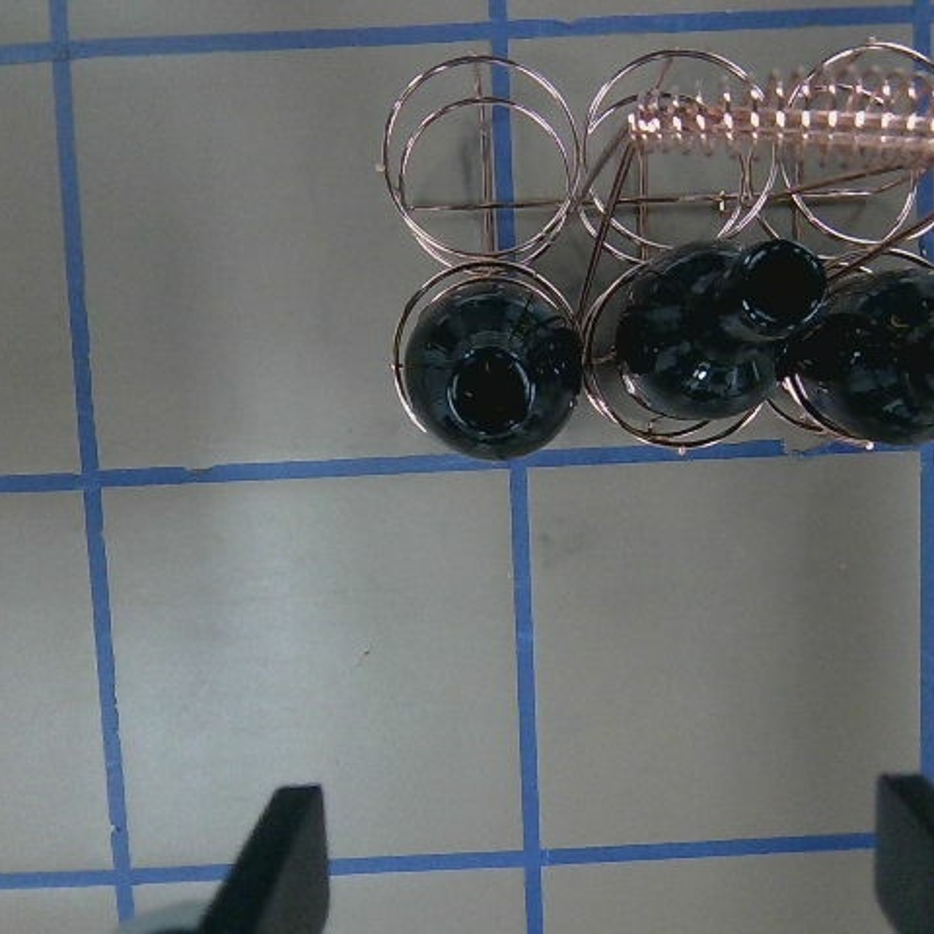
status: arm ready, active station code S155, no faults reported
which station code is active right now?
the active station code is S155.
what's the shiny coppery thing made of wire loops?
it looks like a wire rack or caddy for holding bottles.
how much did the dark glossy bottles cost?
can't tell from the photo.
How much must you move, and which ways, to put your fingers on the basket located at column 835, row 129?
right: 5.1 centimeters / up: 12.5 centimeters / forward: 3.5 centimeters
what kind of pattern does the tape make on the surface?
the blue tape makes a grid of big squares.
